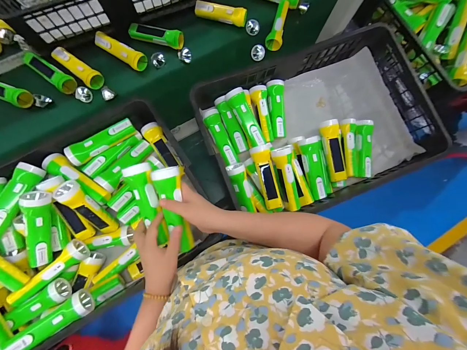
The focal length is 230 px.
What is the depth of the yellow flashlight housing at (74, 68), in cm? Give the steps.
Endpoints: (55, 48), (102, 87)
True span ~ 18.6 cm
Span in the image = sqrt((102 - 55)**2 + (87 - 48)**2) = 61 px
Depth = focal length * true span / span in the image = 230 * 18.6 / 61 = 70.1 cm
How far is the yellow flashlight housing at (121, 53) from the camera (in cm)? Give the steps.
Endpoints: (95, 35), (147, 66)
True span ~ 19.1 cm
Span in the image = sqrt((147 - 95)**2 + (66 - 35)**2) = 61 px
Depth = focal length * true span / span in the image = 230 * 19.1 / 61 = 72.0 cm
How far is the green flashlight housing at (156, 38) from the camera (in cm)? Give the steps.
Endpoints: (129, 27), (184, 41)
True span ~ 18.3 cm
Span in the image = sqrt((184 - 129)**2 + (41 - 27)**2) = 57 px
Depth = focal length * true span / span in the image = 230 * 18.3 / 57 = 73.8 cm
